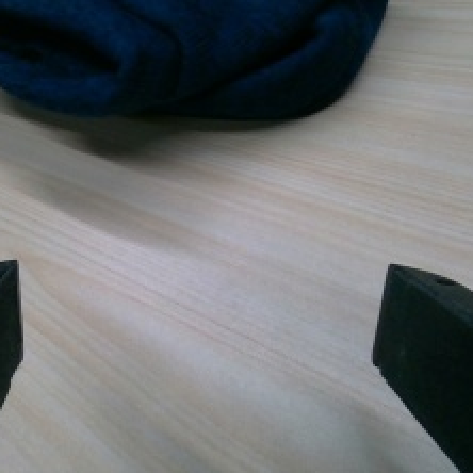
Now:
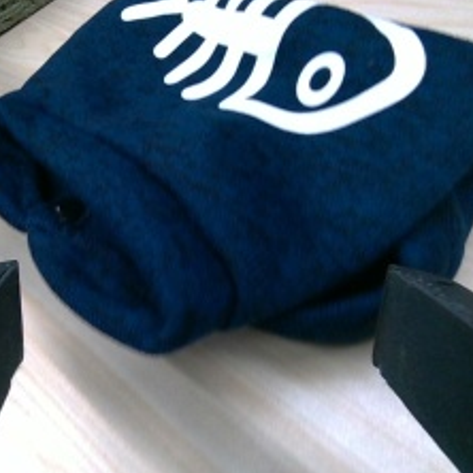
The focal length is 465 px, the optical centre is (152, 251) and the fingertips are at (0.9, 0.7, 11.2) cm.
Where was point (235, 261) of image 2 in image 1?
[177, 25]
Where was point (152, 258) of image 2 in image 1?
[106, 26]
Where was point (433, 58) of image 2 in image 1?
out of view
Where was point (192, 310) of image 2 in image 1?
[144, 51]
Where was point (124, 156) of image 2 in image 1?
out of view
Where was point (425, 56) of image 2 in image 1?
out of view
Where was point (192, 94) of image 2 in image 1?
out of view
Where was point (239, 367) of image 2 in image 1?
[194, 159]
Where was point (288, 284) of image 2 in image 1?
[225, 45]
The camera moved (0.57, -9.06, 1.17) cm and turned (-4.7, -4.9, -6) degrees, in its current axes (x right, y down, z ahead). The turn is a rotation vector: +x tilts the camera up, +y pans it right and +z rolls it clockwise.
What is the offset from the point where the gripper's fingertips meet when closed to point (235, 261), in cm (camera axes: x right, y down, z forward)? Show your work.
Match in image 1: (177, 25)
Lens distortion: small
Without the rotation = (177, 25) rotated by (4.7, 4.9, 6) degrees = (246, -21)
Parallax in y = -21 - 261 = -282 px
Pixels from centre = -21 - 251 = -272 px
Depth = (focal length * move down - pixels from centre * move ahead) / parallax = (465 * (-9.06) - (-272) * 1.17) / (-282) = (-4212.9 - (-318.24)) / (-282) = -3894.66 / (-282) = 13.8 cm
Right of the camera = (x - centre x) * depth / focal length = (235 - 152) * 13.8 / 465 = 2.5 cm
Down from the camera = (y - centre y) * depth / focal length = (261 - 251) * 13.8 / 465 = 0.3 cm
Offset = (right, down, depth) - fingertips = (2.5, 0.3, 13.8) - (0.9, 0.7, 11.2) = (1.6, -0.4, 2.6) cm
Between the fingers? no
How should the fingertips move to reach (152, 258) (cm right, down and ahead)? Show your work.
Match in image 1: (106, 26)
Lens distortion: small
Without the rotation = (106, 26) rotated by (4.7, 4.9, 6) degrees = (171, -24)
Parallax in y = -24 - 258 = -282 px
Pixels from centre = -24 - 251 = -275 px
Depth = (focal length * move down - pixels from centre * move ahead) / parallax = (465 * (-9.06) - (-275) * 1.17) / (-282) = (-4212.9 - (-321.75)) / (-282) = -3891.15 / (-282) = 13.8 cm
Right of the camera = (x - centre x) * depth / focal length = (152 - 152) * 13.8 / 465 = 0.0 cm
Down from the camera = (y - centre y) * depth / focal length = (258 - 251) * 13.8 / 465 = 0.2 cm
Offset = (right, down, depth) - fingertips = (0.0, 0.2, 13.8) - (0.9, 0.7, 11.2) = (-0.9, -0.5, 2.6) cm
Between the fingers? no
